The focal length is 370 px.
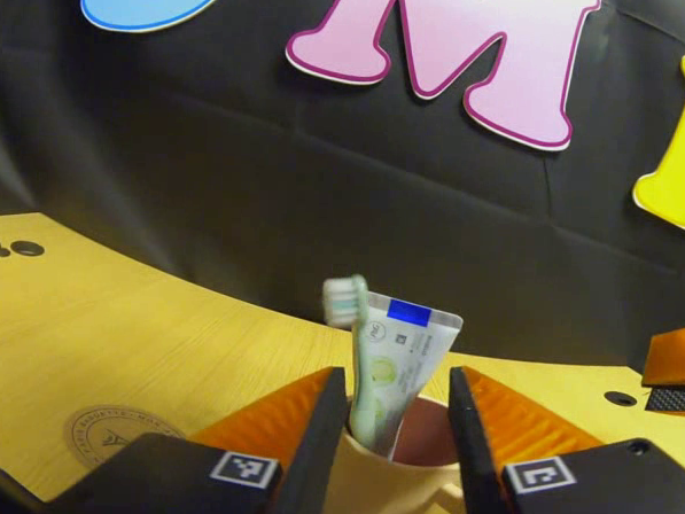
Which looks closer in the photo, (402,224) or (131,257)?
(402,224)

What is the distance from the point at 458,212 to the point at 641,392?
0.45 metres

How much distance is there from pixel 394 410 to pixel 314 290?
347 millimetres

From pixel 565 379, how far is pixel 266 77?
615 mm

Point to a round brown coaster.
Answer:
(114, 430)

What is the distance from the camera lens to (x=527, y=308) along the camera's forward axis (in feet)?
1.49

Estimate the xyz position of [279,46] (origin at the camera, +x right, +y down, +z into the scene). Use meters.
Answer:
(-0.083, -0.264, 0.349)

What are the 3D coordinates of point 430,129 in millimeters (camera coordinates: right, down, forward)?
(95, -160, 374)

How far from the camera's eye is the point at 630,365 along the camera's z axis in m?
0.50

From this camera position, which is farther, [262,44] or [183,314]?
[183,314]

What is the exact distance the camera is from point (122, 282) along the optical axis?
43.7 cm

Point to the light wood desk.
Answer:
[49, 325]

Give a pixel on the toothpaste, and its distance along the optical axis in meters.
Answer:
[389, 366], 0.144 meters

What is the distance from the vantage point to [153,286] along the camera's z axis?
0.47 m

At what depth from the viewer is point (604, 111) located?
1.126ft

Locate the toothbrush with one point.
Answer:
(344, 298)

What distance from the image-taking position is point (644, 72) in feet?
1.03

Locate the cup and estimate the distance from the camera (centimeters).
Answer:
(396, 485), 13.6 centimeters

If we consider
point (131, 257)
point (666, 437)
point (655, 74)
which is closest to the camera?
point (666, 437)

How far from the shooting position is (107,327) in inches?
12.77

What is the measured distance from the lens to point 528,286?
0.44 m

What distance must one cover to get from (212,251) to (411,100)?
13.52 inches
